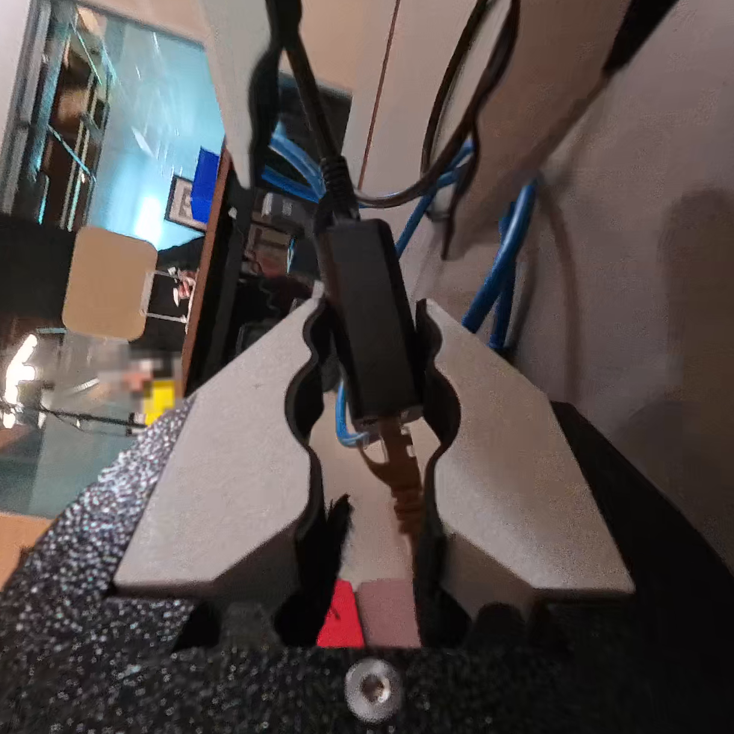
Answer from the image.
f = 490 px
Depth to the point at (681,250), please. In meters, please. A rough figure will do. 0.12
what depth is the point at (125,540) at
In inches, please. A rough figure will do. 3
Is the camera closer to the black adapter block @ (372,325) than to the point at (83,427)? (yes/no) Yes
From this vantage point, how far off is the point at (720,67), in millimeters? 121
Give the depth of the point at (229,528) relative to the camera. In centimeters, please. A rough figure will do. 7
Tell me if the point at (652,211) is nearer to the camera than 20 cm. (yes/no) Yes
